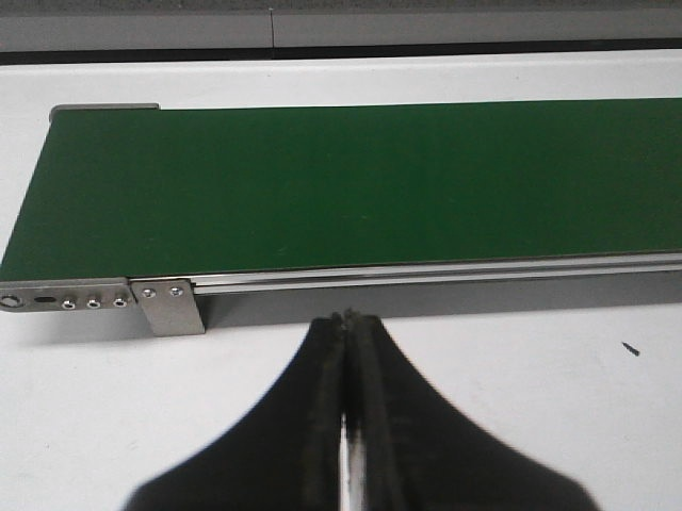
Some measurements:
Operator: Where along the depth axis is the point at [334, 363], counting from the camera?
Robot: Somewhere near 9.7 cm.
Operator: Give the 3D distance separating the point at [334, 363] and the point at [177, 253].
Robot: Looks like 24.3 cm.
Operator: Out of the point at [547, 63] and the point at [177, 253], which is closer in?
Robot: The point at [177, 253] is closest.
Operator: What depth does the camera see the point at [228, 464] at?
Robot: 6.2 cm, roughly.
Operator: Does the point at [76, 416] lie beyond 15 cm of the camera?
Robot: yes
